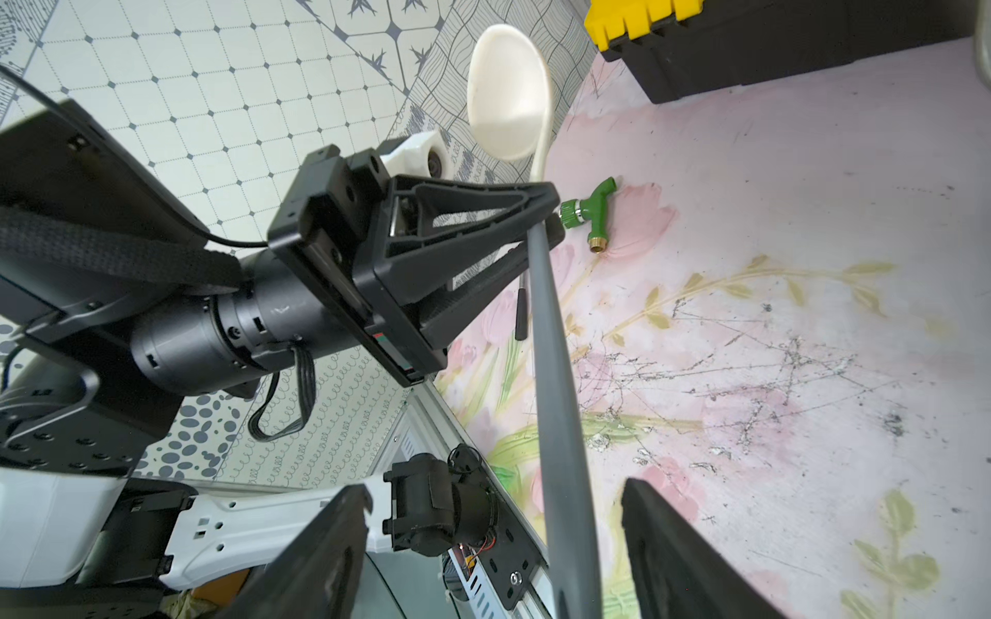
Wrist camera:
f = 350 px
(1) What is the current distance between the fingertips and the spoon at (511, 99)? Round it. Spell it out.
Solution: Nine inches.
